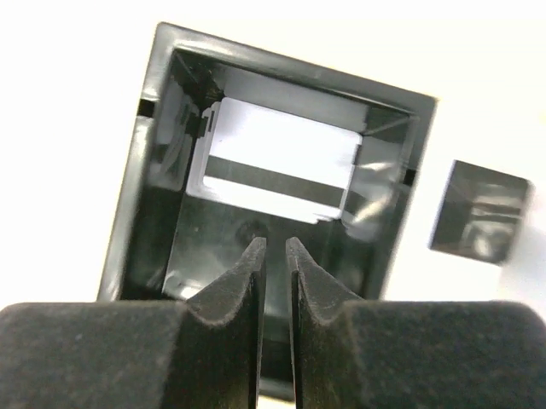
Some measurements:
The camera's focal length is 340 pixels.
How far into the scene is the surface at <137, 54>, counting from the camera? In cm, please. Leave out the unit.
=> 20.2
How far into the scene is the surface at <364, 229>, counting from the camera? In cm, please. Leave out the unit.
=> 16.8
How far into the scene is the surface at <461, 152>, counting from the camera? In cm, please. Leave out the unit.
=> 21.9
How far into the scene is the surface at <467, 244>, counting from the camera? In cm, please. Leave out the unit.
=> 22.3
How far into the scene is the surface at <375, 237>, counting from the camera? In cm, please. Leave out the unit.
=> 15.1
How far into the scene is the surface at <500, 184>, counting from the camera? In cm, please. Leave out the unit.
=> 21.5
Estimate the distance that separates the surface at <364, 229> and the surface at <375, 237>. In cm, please. Leave out the unit.
=> 1.7
